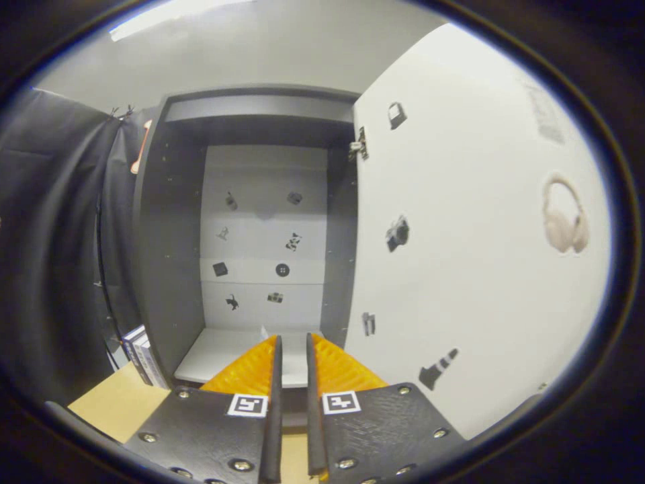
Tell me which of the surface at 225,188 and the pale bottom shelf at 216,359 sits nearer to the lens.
the pale bottom shelf at 216,359

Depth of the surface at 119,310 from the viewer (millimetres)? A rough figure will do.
approximately 616 millimetres

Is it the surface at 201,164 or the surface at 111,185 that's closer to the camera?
the surface at 201,164

